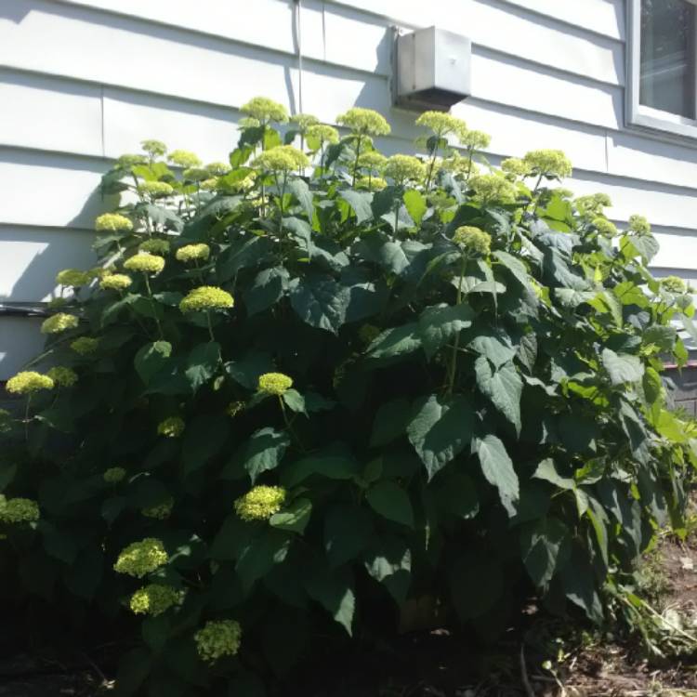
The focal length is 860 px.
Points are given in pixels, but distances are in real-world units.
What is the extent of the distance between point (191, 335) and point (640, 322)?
1397mm

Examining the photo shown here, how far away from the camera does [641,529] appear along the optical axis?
253cm

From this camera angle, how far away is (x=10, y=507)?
2.22m

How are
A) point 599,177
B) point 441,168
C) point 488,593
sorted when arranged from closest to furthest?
point 488,593, point 441,168, point 599,177

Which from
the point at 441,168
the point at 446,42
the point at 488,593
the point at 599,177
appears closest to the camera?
the point at 488,593

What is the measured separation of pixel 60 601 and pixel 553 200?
6.22 feet

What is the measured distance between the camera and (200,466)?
2.20 m

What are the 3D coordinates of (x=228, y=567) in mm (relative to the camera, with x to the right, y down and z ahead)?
(-293, 533, 2090)

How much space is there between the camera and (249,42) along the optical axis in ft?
10.8

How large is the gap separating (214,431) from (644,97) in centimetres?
407

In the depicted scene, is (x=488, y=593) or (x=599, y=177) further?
(x=599, y=177)

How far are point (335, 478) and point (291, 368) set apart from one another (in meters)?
0.42

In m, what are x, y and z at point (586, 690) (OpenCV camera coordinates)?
(0.67, 0.96, 2.40)

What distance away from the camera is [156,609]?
199 centimetres

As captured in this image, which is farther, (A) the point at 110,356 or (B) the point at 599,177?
(B) the point at 599,177

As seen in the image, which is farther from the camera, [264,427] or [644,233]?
[644,233]

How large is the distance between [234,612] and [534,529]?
77cm

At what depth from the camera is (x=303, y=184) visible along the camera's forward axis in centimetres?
233

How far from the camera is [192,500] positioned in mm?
2332

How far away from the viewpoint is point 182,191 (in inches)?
110

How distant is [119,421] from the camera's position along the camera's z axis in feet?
8.05

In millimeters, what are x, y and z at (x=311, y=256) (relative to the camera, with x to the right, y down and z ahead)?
(-97, -244, 2264)

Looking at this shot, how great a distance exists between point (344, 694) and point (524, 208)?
5.00ft
